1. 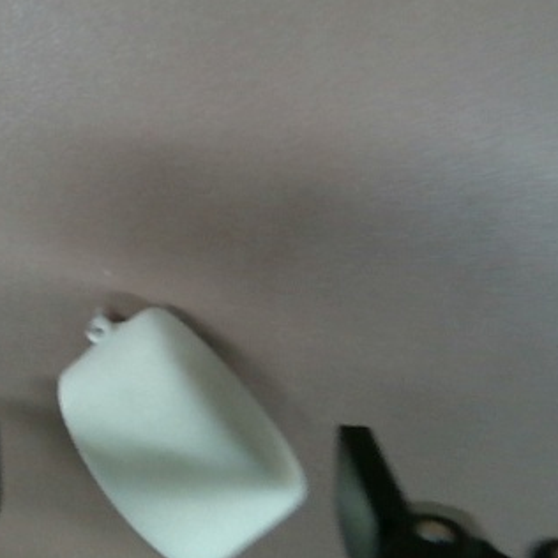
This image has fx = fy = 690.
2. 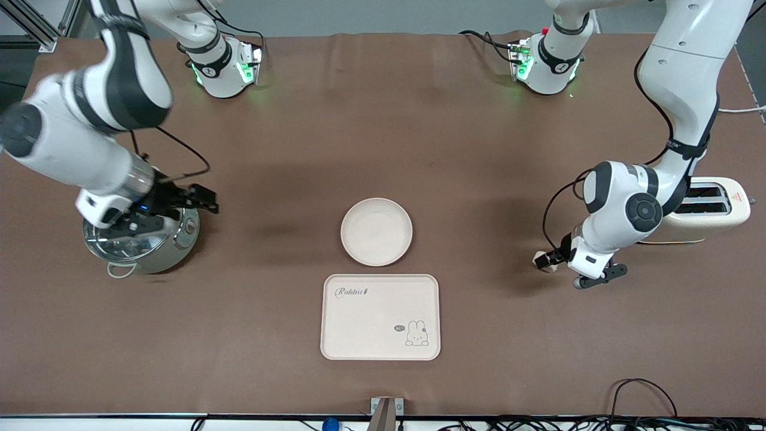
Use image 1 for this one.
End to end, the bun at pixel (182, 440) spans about 6.5 centimeters.
